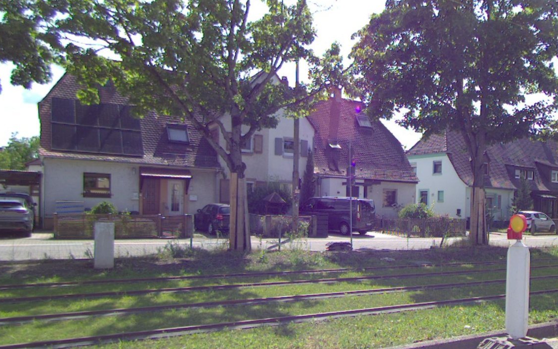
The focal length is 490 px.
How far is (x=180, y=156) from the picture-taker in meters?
28.3

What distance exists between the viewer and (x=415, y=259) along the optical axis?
14126 millimetres

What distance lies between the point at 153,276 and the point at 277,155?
20446 mm

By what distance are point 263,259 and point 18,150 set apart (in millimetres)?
74420

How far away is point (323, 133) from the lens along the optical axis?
1342 inches

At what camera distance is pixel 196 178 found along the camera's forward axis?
28.5 meters

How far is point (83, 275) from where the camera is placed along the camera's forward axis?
1065 centimetres

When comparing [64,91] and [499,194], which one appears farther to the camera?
[499,194]

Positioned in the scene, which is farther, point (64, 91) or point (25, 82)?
point (64, 91)

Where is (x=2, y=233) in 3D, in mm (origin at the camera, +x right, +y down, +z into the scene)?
(-10557, 2266, 20392)

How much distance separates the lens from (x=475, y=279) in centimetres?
1033

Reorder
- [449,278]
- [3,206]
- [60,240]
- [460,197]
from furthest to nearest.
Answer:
[460,197], [3,206], [60,240], [449,278]

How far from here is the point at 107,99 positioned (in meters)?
29.2

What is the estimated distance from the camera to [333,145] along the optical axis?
34328 mm

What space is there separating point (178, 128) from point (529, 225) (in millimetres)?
23786

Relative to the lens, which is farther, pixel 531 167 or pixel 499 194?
pixel 531 167

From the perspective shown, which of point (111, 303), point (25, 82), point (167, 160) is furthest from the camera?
point (167, 160)

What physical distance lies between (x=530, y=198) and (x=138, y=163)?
30.3 meters

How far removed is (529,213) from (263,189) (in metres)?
20.4

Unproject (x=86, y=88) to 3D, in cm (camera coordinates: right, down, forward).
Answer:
(-579, -247, 1618)

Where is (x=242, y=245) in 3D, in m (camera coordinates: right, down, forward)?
(-1.08, 2.10, 15.03)

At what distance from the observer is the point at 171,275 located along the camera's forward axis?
35.3ft

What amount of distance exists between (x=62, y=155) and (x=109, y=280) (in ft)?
57.2
